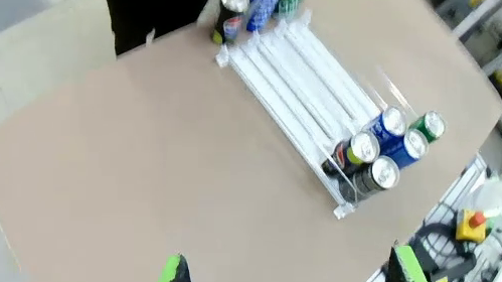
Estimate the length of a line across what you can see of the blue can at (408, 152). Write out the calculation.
Physical span ≈ 4.6 cm
Endpoints: (398, 138), (415, 161)
Apparent span = √((415 - 398)² + (161 - 138)²) = 29 px
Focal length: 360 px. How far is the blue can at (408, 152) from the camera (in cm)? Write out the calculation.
Depth = focal length · physical span / apparent span = 360 · 4.6 / 29 = 57.1 cm
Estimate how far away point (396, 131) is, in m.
0.562
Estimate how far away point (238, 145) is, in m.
0.631
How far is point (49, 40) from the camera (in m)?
1.490
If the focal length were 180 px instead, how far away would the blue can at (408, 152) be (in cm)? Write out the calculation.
Depth = focal length · physical span / apparent span = 180 · 4.6 / 29 = 28.6 cm
